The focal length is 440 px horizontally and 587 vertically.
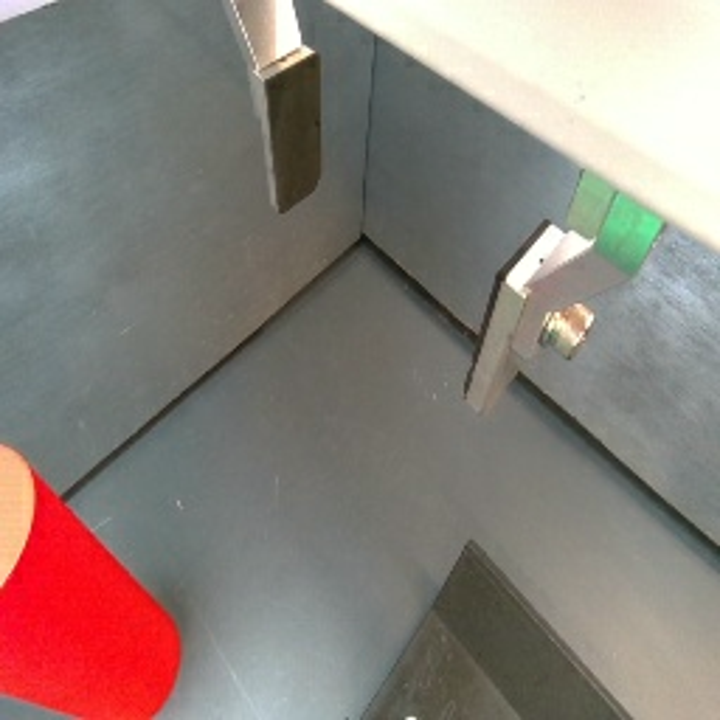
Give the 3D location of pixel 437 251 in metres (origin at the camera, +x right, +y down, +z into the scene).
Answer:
(0.072, -0.071, 0.372)

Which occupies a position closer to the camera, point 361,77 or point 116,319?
point 116,319

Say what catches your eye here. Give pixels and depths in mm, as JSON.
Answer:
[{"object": "peg", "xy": [74, 606], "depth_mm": 158}]

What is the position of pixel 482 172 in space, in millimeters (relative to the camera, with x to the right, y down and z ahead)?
(99, -108, 332)

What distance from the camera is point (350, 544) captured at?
0.944 feet

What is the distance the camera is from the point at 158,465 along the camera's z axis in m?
0.313

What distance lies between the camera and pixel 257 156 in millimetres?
355

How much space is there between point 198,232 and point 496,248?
0.230 meters

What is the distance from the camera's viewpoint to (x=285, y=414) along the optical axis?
0.333m

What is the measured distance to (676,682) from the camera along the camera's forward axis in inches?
9.84

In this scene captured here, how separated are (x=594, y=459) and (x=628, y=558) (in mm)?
54

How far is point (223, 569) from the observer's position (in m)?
0.280

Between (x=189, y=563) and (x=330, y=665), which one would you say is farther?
(x=189, y=563)

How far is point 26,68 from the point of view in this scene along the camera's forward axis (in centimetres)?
27.4

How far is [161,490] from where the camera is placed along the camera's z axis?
30.5cm

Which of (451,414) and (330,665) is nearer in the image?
(330,665)

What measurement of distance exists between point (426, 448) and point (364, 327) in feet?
0.320

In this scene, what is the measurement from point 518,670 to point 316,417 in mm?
178
